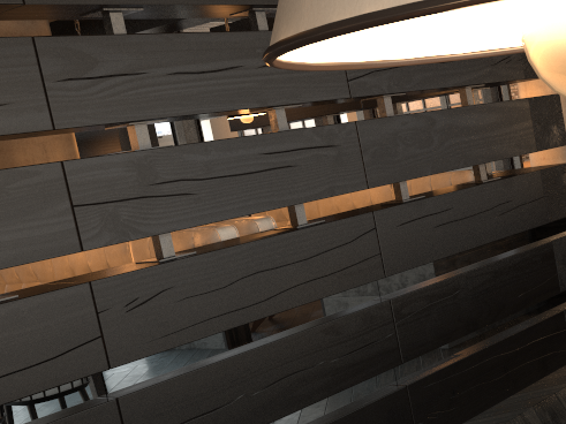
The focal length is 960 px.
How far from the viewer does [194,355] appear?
3730mm

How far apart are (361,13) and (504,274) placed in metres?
4.46

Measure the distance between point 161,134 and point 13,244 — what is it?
13.4 meters

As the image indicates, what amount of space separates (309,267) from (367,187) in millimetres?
456

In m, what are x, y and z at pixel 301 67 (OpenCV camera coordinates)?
(0.01, -0.08, 0.59)

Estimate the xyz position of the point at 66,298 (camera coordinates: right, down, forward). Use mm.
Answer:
(-617, 269, 3418)

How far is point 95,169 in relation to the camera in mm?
3507

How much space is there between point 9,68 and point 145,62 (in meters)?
0.43

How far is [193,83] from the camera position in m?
3.75

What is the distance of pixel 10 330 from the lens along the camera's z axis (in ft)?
10.9

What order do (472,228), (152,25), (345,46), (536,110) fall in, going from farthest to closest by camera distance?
(152,25) → (536,110) → (472,228) → (345,46)

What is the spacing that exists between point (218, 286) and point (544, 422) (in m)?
1.82

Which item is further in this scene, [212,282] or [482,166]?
[482,166]

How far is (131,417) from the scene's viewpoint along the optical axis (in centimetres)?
351

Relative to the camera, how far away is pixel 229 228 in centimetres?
418

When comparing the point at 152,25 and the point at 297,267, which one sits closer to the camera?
the point at 297,267

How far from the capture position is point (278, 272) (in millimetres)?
3905

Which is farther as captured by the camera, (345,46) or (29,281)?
(29,281)

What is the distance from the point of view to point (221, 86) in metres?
3.82

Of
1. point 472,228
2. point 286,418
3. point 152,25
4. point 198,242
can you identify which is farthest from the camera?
point 152,25

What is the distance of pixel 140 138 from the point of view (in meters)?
3.75

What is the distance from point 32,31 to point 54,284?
303cm

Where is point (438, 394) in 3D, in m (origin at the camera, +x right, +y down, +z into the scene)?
(0.67, 0.82, 4.39)
